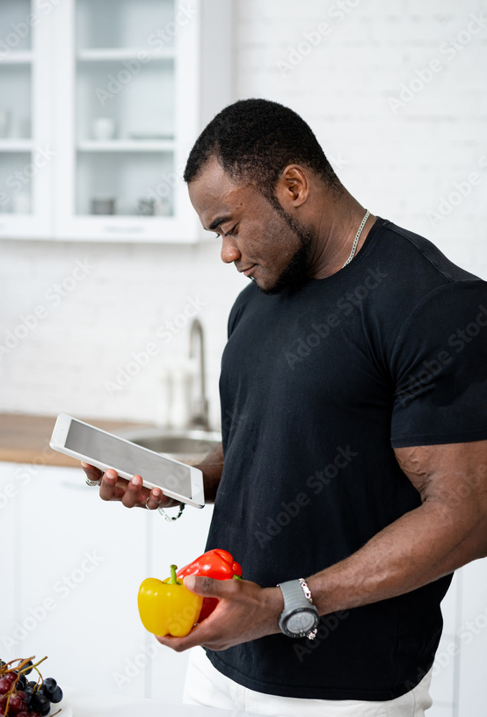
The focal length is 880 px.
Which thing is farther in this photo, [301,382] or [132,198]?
[132,198]

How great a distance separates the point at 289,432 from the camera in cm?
143

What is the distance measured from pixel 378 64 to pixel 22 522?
188 cm

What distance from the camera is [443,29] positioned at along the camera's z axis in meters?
2.86

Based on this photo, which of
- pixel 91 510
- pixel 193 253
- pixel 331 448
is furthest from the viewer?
pixel 193 253

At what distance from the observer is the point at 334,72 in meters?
2.97

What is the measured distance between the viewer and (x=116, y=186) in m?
2.93

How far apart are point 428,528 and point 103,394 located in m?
2.20

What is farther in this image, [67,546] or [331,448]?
[67,546]

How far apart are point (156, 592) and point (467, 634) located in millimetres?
1435

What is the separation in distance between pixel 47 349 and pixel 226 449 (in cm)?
185

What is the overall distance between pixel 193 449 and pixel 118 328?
582mm

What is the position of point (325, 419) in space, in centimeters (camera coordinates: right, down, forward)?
(13, 10, 139)

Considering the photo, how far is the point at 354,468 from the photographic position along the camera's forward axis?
138cm

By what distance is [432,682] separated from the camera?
2.40 m

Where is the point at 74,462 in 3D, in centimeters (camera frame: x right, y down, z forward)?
(-51, 31, 264)

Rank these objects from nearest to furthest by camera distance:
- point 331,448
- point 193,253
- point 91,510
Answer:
point 331,448
point 91,510
point 193,253

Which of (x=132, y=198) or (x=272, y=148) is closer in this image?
(x=272, y=148)

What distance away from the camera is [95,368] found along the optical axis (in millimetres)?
3301

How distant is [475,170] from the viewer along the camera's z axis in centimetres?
288

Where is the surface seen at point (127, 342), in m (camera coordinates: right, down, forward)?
(-0.43, -0.06, 3.26)

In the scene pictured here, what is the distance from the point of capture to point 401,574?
1263 millimetres

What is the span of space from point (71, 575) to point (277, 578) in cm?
141
